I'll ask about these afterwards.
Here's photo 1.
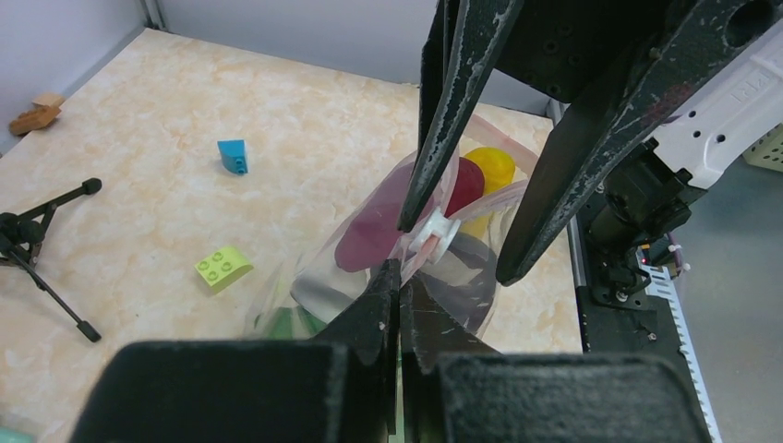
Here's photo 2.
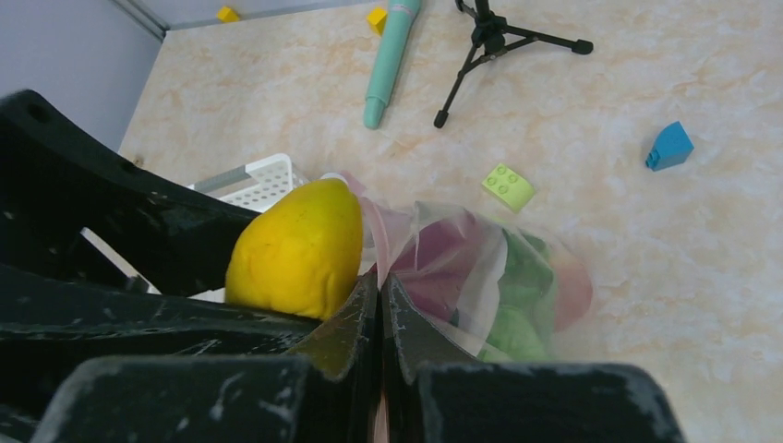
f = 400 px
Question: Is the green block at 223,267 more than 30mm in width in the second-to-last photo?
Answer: yep

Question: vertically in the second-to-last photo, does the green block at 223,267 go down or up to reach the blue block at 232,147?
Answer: up

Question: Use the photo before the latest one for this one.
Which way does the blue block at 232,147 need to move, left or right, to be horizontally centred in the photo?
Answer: right

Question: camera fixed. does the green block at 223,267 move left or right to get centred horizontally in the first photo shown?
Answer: right

